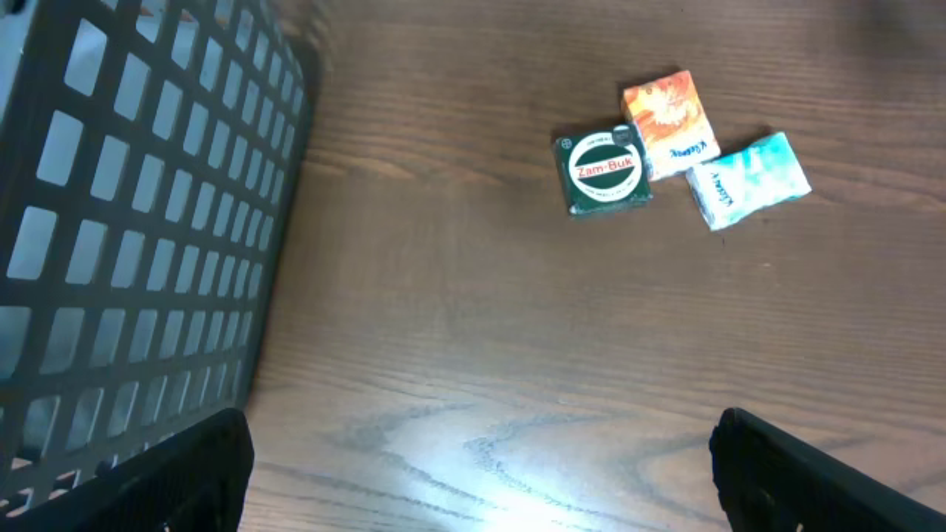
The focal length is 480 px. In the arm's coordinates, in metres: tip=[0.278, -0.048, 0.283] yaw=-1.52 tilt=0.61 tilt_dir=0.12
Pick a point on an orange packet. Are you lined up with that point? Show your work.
Orange packet: at (661, 104)
Going straight down, the gripper lands at: (491, 363)
Error right in the image ≈ 0.130 m
Error up in the image ≈ 0.201 m
Image right, in the arm's axes = (cos(yaw), sin(yaw)) = (cos(-1.52), sin(-1.52)) = (0.051, -0.999)
Image up, in the arm's axes = (-sin(yaw), cos(yaw)) = (0.999, 0.051)
Move = error right * image right + error up * image up = 0.130 * (0.051, -0.999) + 0.201 * (0.999, 0.051) = (0.207, -0.120) m
Target = tip + move = (0.278, -0.048) + (0.207, -0.120) = (0.485, -0.168) m
Length of the move = sqrt(0.207^2 + (-0.120)^2) = 0.239 m
Lined up (within 0.02 m)? 0.239 >= 0.02, so no
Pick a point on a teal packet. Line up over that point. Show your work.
Teal packet: at (754, 178)
Going straight down, the gripper lands at: (491, 363)
Error right in the image ≈ 0.194 m
Error up in the image ≈ 0.139 m
Image right, in the arm's axes = (cos(yaw), sin(yaw)) = (cos(-1.52), sin(-1.52)) = (0.051, -0.999)
Image up, in the arm's axes = (-sin(yaw), cos(yaw)) = (0.999, 0.051)
Move = error right * image right + error up * image up = 0.194 * (0.051, -0.999) + 0.139 * (0.999, 0.051) = (0.149, -0.187) m
Target = tip + move = (0.278, -0.048) + (0.149, -0.187) = (0.427, -0.235) m
Length of the move = sqrt(0.149^2 + (-0.187)^2) = 0.239 m
Lined up already (within 0.02 m)? 0.239 >= 0.02, so no
